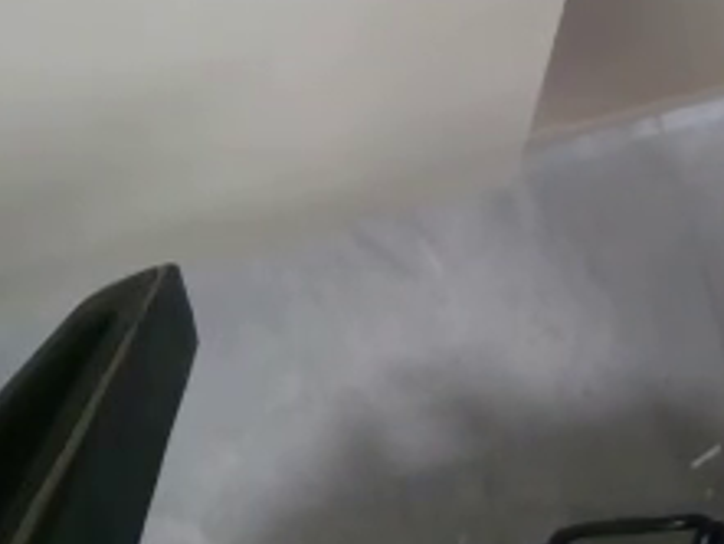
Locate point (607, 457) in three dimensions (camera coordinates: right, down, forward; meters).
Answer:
(0.142, 0.107, 0.601)

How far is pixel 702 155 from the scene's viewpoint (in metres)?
0.62

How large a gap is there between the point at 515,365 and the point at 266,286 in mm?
151

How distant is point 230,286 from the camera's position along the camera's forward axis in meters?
0.64

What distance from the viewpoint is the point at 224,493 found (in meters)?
0.62

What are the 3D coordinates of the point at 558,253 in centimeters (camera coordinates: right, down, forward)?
(11.6, -1.0, 62.2)

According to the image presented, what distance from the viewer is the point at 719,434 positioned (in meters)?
0.60

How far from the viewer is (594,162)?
62.9 cm

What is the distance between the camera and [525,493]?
604 mm

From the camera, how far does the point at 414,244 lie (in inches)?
24.84

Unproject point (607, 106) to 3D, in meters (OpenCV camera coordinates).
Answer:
(0.123, -0.082, 0.526)

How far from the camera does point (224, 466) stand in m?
0.62

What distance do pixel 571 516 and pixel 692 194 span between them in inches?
7.97

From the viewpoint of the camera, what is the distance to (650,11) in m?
0.53
